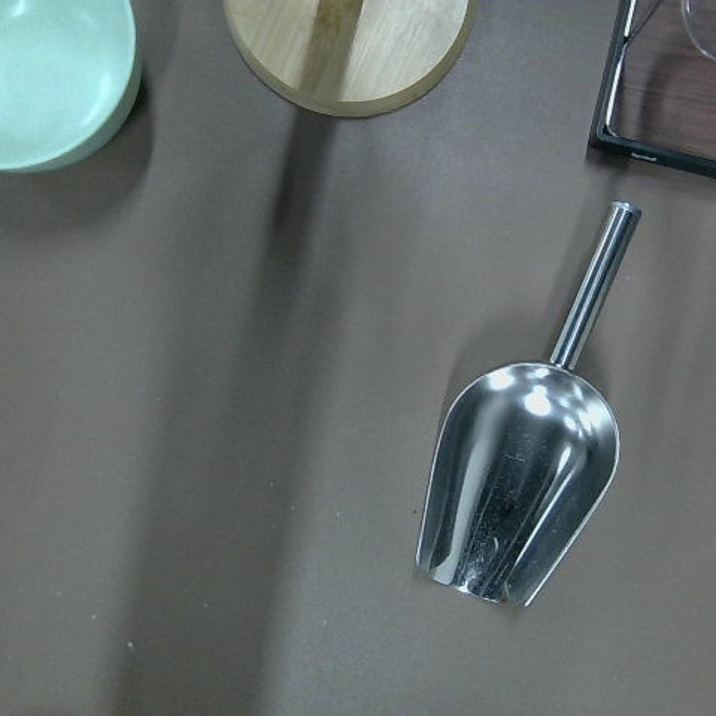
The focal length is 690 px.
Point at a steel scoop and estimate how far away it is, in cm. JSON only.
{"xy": [521, 478], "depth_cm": 39.1}
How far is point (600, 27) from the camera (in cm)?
42.4
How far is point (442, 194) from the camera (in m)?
0.42
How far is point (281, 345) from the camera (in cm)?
41.0
